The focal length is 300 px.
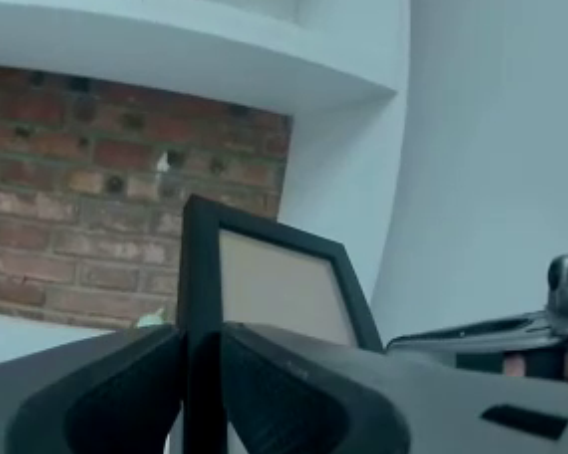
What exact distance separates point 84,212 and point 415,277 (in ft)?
2.225

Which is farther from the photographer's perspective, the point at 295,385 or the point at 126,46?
the point at 126,46

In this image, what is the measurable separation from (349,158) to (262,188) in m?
0.240

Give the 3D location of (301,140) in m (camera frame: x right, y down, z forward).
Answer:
(0.033, -0.142, 0.493)

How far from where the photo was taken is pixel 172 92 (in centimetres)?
47.1

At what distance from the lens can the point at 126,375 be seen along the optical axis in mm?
69

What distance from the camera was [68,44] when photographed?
0.228m

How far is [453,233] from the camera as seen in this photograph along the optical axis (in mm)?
594

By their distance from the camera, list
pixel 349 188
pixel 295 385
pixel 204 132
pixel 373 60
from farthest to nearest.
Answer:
pixel 204 132 > pixel 349 188 > pixel 373 60 > pixel 295 385

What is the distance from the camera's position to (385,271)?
74.1 centimetres

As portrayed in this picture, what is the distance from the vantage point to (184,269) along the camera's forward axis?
4.84 inches

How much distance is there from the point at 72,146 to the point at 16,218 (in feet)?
0.563

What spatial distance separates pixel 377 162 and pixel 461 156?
34.7 cm

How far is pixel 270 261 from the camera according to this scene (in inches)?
5.96

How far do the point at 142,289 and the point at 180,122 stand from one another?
328mm

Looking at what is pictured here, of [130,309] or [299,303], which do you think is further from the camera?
[130,309]

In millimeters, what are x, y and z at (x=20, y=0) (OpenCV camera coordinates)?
(-196, -178, 134)

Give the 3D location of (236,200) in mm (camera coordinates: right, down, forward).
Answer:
(-90, -51, 571)

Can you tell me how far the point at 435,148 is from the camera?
0.633m

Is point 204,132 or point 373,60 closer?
point 373,60

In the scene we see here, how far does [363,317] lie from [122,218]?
460mm

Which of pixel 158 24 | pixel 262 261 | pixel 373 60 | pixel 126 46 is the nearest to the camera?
pixel 262 261

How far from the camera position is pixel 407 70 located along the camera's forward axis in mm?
313
